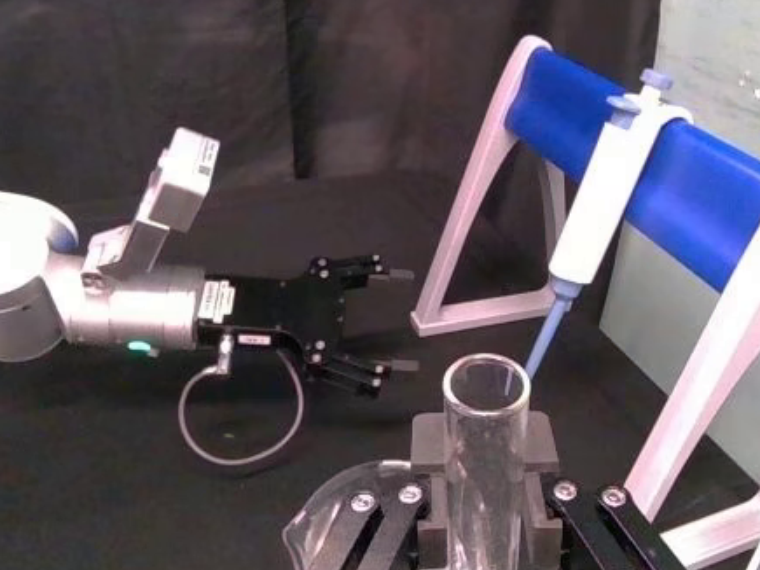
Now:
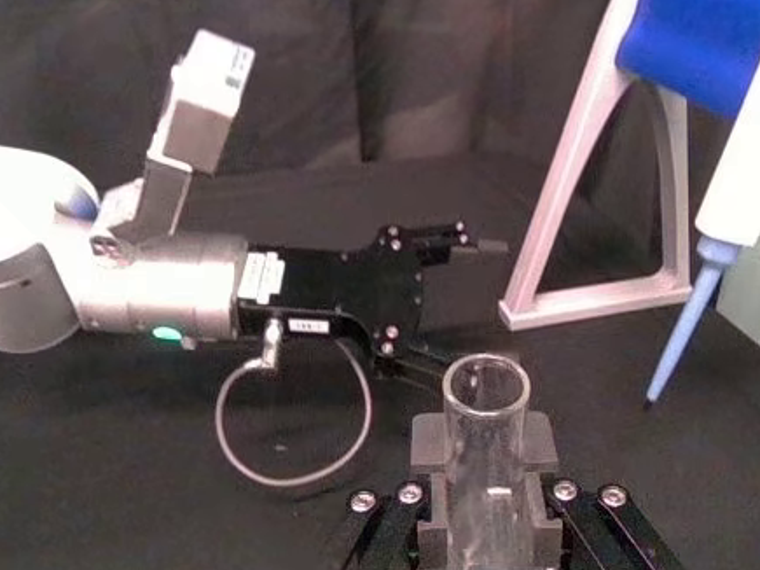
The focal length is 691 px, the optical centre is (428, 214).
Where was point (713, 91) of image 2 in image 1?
[570, 164]
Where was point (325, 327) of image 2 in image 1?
[267, 341]
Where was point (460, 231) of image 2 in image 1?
[376, 262]
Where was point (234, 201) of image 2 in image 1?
hidden
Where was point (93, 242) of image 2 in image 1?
[83, 276]
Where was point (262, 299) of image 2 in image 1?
[218, 319]
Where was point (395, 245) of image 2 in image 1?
[323, 274]
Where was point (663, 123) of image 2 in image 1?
[545, 171]
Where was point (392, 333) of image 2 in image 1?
[320, 345]
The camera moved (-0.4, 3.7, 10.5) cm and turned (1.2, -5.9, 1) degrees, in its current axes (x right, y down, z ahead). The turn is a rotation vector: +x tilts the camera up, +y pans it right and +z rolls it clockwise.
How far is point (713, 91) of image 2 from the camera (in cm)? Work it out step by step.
Same point in image 1: (570, 164)
Lens distortion: small
Corrected for the turn = (570, 164) rotated by (-1.2, 5.9, -1) degrees = (645, 174)
Parallax in y = 174 - 91 = 83 px
Pixels from centre = 174 - 214 = -40 px
Depth = (focal length * move down - pixels from centre * move ahead) / parallax = (691 * 3.7 - (-40) * 10.5) / 83 = (2556.7 - (-420)) / 83 = 2976.7 / 83 = 35.9 cm
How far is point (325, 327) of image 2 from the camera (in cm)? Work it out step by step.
Same point in image 1: (267, 341)
Lens distortion: small
Corrected for the turn = (267, 341) rotated by (-1.2, 5.9, -1) degrees = (342, 356)
Parallax in y = 356 - 327 = 29 px
Pixels from centre = 356 - 214 = 142 px
Depth = (focal length * move down - pixels from centre * move ahead) / parallax = (691 * 3.7 - 142 * 10.5) / 29 = (2556.7 - 1491) / 29 = 1065.7 / 29 = 36.7 cm
